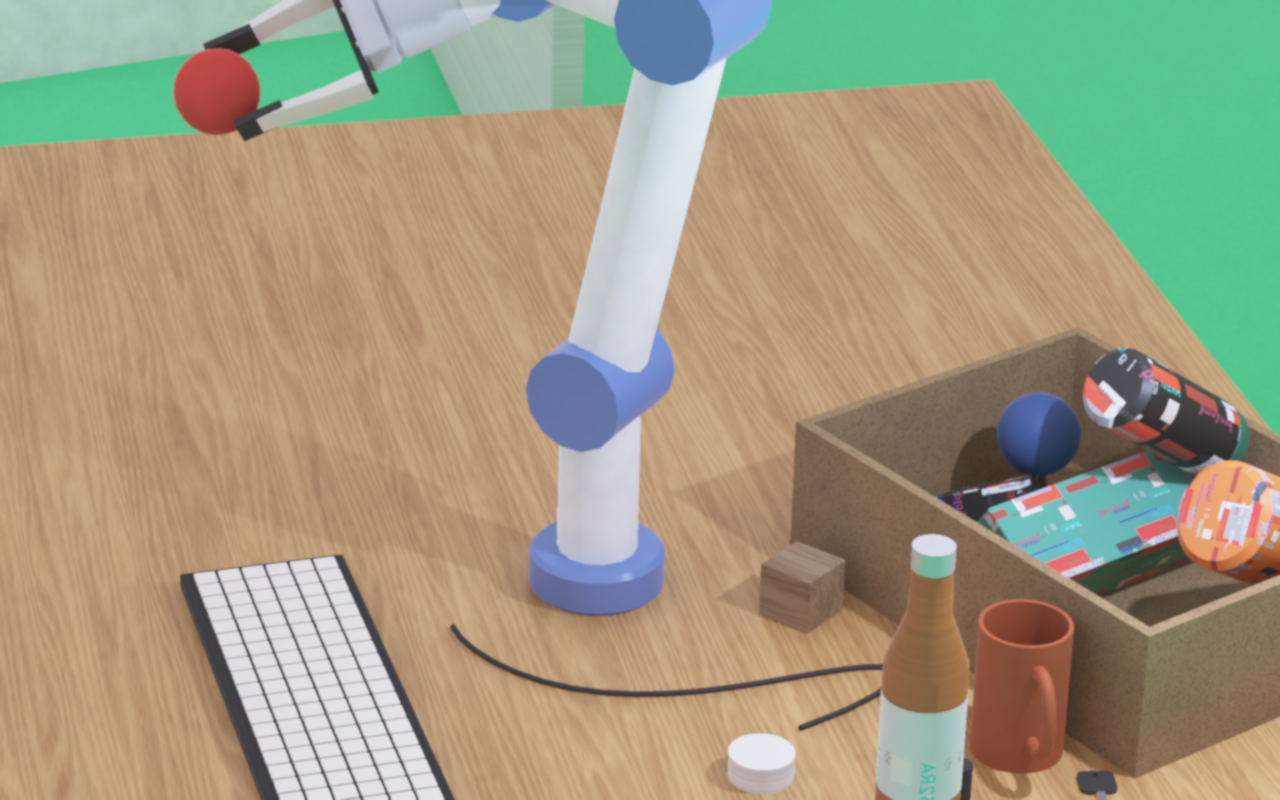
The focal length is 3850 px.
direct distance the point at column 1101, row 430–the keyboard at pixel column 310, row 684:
0.73 metres.
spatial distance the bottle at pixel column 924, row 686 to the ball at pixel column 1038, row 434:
0.44 metres.
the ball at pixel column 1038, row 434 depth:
3.04 metres.
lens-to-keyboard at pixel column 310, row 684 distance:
2.85 metres.
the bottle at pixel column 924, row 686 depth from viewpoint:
2.64 metres.
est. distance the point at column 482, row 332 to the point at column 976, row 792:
0.83 metres.
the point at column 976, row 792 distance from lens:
2.78 metres.
